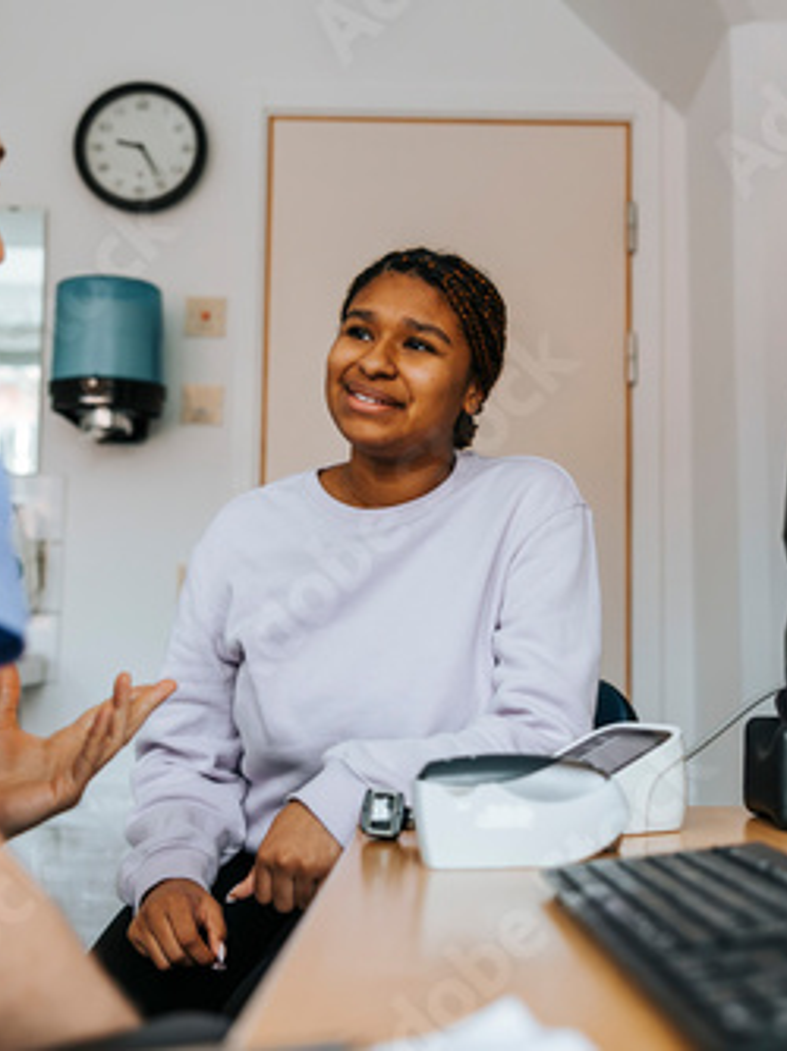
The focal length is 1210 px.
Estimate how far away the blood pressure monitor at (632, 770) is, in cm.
107.3
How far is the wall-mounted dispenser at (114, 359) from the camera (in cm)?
275.0
